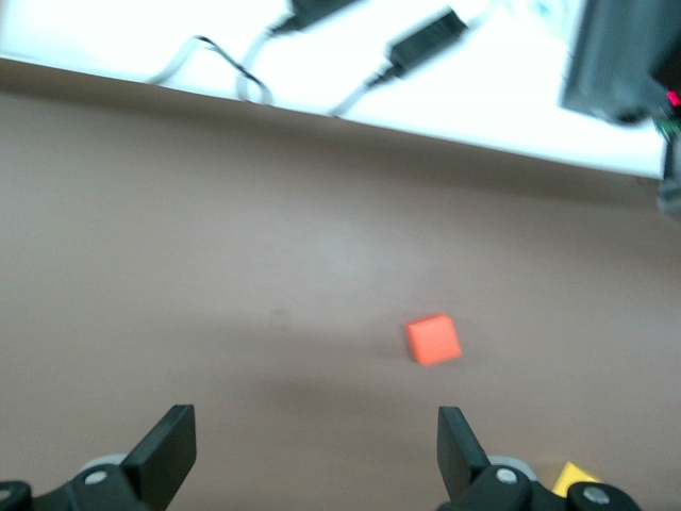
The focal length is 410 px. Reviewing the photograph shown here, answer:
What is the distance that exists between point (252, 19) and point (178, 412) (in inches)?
22.49

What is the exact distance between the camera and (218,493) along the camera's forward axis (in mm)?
525

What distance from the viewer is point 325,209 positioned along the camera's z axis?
1.816 ft

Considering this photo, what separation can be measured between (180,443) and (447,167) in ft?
1.658

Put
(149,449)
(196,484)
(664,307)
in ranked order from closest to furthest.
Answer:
(149,449) → (196,484) → (664,307)

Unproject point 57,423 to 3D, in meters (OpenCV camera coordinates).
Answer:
(-0.368, 0.210, 0.525)

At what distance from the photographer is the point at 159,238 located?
544 mm

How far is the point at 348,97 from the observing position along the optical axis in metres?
0.562

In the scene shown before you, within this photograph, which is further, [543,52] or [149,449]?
[543,52]

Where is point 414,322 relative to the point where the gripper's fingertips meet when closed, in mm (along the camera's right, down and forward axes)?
(103, 19, 377)

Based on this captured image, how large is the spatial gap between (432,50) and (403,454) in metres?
0.544

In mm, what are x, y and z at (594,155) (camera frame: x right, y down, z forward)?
(348, -145, 568)

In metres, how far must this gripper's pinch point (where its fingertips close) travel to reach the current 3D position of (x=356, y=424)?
0.403

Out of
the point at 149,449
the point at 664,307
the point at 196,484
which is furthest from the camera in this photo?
the point at 664,307

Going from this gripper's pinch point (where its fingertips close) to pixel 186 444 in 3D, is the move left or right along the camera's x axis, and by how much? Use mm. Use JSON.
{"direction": "left", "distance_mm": 45}

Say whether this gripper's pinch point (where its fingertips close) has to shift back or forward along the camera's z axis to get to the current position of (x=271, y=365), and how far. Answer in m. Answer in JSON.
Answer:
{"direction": "forward", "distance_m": 0.374}

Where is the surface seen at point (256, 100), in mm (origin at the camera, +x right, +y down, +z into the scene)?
(-118, -217, 558)

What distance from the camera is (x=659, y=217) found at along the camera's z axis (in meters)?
0.567

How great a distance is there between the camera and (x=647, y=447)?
0.547 meters

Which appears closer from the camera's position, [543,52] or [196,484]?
[196,484]

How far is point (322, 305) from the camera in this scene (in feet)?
1.788

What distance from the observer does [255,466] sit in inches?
20.83

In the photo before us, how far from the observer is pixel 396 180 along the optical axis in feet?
1.835

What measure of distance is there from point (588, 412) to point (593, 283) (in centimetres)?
17.2

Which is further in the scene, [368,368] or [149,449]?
[368,368]

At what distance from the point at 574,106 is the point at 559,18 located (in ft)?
0.443

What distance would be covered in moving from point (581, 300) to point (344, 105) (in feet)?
1.369
